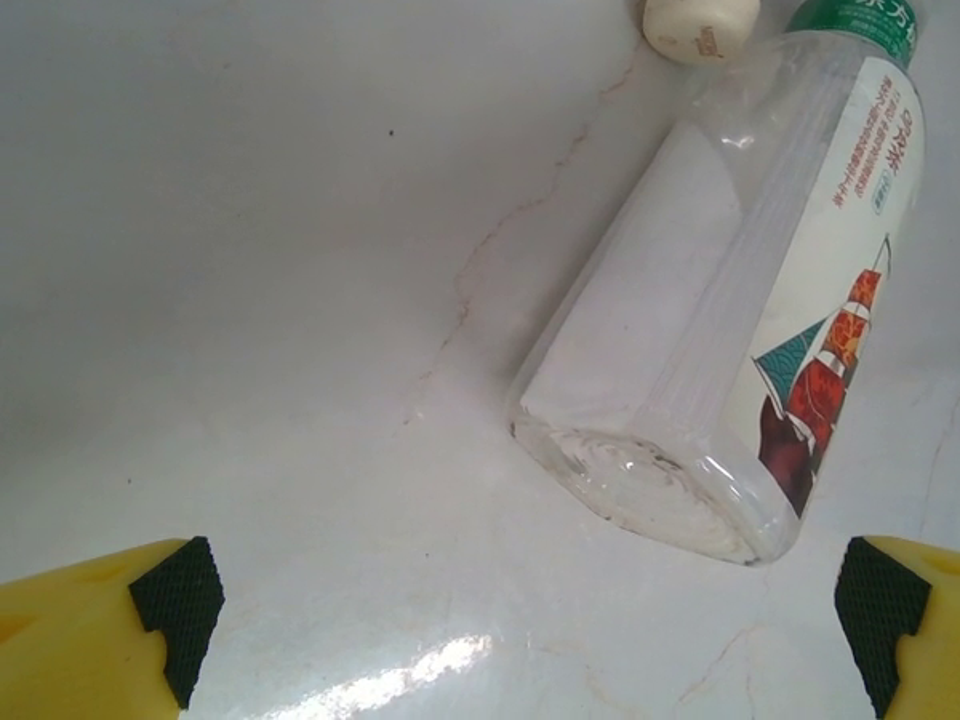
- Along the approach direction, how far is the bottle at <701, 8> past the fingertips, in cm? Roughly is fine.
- 13 centimetres ahead.
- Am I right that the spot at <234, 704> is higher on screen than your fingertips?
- No.
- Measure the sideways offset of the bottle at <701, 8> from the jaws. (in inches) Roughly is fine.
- I'd say 2 inches to the right.
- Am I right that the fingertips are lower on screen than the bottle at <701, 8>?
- Yes.
